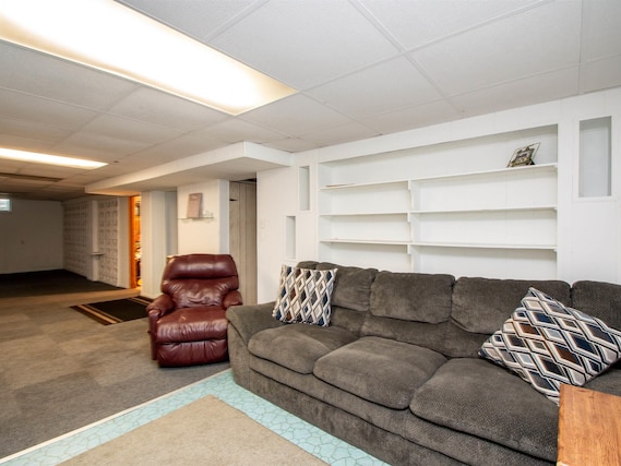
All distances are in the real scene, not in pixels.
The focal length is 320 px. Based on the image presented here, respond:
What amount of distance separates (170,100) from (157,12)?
40.3 inches

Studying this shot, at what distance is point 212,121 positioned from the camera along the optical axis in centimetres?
279

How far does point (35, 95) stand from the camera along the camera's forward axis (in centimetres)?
228

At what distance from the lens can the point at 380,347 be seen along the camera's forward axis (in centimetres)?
227

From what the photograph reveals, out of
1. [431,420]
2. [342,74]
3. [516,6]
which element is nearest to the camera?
[516,6]

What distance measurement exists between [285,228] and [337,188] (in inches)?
35.3

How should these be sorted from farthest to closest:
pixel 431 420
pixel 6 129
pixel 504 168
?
pixel 6 129 → pixel 504 168 → pixel 431 420

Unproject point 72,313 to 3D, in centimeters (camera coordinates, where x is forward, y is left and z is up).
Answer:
(522, 381, -130)

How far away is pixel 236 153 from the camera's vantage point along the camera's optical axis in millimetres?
3470

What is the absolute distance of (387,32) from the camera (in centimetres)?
151

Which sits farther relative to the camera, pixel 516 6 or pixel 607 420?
pixel 516 6

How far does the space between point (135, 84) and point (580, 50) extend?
262 centimetres

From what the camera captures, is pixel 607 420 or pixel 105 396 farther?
pixel 105 396

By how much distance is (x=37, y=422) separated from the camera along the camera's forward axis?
2.27 metres

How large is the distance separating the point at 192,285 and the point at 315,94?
270cm

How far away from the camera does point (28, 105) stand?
8.07ft

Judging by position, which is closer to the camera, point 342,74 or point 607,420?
point 607,420

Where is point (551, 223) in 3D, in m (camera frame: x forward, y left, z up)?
(2.43, -1.91, 0.08)

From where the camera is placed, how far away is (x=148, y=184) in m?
5.50

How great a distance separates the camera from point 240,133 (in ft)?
10.3

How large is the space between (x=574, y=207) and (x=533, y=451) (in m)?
1.69

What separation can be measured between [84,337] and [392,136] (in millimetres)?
4344

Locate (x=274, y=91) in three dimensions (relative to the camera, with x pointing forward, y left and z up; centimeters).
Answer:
(229, 26, 103)
